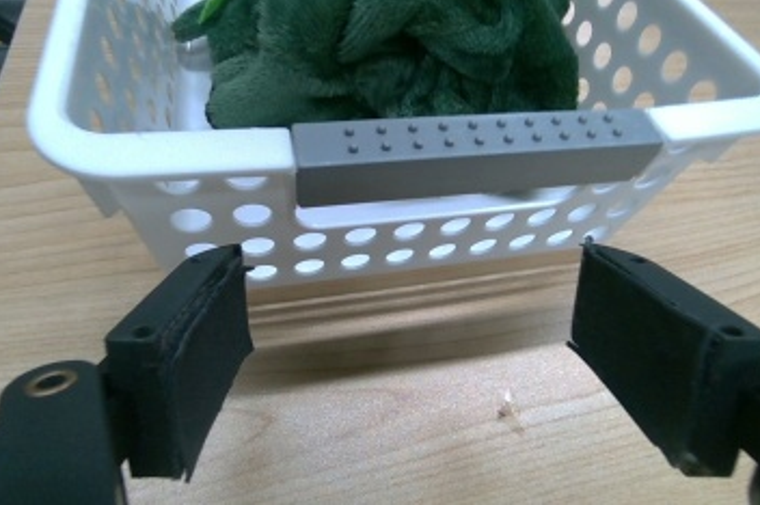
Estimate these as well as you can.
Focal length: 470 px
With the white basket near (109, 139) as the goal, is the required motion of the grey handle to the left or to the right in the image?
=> left
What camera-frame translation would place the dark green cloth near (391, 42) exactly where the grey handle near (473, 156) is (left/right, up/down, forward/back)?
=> right by 1.2 centimeters, down by 5.1 centimeters, back by 6.4 centimeters
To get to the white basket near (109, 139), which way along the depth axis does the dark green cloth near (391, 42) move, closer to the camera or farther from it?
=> closer
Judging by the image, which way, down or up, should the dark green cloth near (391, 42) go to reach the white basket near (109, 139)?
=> down
